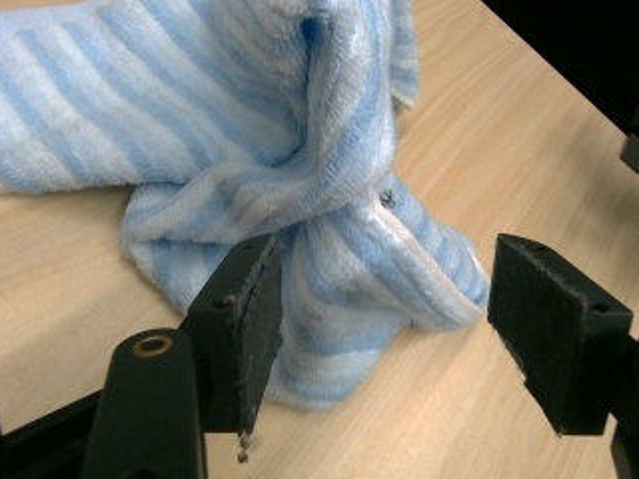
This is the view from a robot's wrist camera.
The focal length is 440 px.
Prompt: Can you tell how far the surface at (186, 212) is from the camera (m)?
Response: approx. 0.153 m

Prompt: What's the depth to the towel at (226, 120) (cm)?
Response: approx. 18.0 cm

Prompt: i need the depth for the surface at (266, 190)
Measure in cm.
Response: approx. 13.3 cm

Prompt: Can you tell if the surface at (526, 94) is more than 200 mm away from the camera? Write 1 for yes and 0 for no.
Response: 1

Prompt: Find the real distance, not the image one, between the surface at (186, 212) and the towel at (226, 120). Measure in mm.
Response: approx. 48 mm

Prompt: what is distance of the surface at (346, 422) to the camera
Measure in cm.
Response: approx. 16.8 cm

